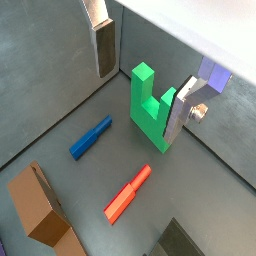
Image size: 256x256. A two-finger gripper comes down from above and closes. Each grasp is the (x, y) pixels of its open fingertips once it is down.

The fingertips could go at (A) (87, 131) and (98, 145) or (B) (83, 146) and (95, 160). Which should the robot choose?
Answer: A

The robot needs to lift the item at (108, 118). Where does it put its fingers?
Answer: [[79, 136], [93, 153]]

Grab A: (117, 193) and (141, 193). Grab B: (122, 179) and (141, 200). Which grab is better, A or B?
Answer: B

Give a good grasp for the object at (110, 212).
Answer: [[121, 182], [137, 205]]

